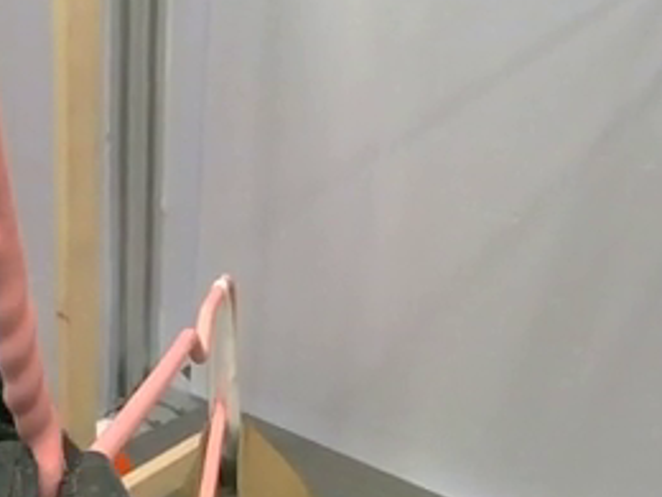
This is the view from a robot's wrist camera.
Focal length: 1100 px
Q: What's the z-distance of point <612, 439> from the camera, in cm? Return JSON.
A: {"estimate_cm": 69.7}
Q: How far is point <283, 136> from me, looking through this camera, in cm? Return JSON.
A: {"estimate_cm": 78.4}
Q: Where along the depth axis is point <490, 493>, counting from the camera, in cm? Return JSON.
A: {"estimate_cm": 74.9}
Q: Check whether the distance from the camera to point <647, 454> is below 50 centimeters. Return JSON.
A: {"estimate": false}
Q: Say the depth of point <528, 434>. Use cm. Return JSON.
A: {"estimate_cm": 72.8}
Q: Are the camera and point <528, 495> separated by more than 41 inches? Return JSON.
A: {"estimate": false}
